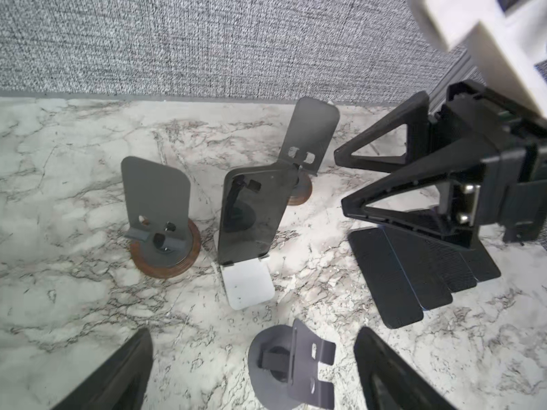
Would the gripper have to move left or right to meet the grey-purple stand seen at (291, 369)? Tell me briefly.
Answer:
Pretty sure it's right.
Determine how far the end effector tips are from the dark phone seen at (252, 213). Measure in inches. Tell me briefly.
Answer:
Roughly 5.9 inches.
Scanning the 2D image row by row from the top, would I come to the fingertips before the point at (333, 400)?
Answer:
Yes.
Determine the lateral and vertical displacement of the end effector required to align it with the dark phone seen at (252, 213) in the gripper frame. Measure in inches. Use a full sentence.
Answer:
It's 0.1 inches right and 0.8 inches down in the gripper's frame.
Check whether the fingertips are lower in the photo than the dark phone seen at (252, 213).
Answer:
Yes.
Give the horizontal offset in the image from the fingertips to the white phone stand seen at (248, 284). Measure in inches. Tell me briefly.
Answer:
Something like 0.1 inches left.
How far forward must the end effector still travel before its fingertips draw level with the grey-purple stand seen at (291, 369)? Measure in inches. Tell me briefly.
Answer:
Around 2.1 inches to go.
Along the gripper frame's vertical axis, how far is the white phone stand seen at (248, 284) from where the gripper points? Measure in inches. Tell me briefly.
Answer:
Move the gripper 5.5 inches down.
